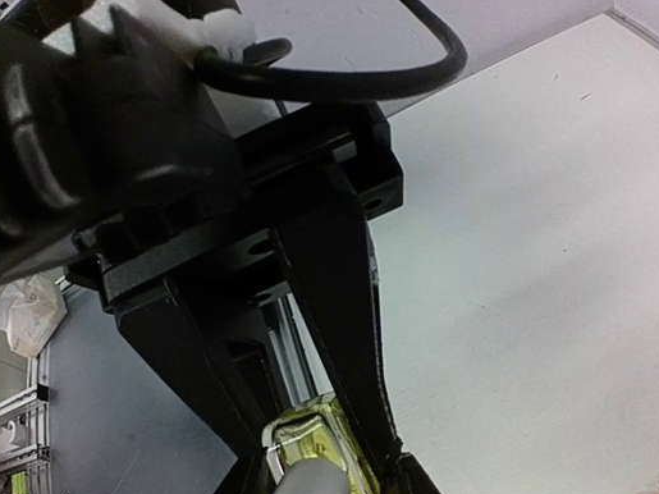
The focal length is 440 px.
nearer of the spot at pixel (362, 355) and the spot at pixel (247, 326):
spot at pixel (362, 355)
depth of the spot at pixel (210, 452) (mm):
498
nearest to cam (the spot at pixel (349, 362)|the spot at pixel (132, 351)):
spot at pixel (349, 362)
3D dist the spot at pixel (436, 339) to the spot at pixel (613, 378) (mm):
198
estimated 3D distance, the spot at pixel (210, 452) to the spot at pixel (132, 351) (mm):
233
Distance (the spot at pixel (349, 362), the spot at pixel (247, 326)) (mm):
47
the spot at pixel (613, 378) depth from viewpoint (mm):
367
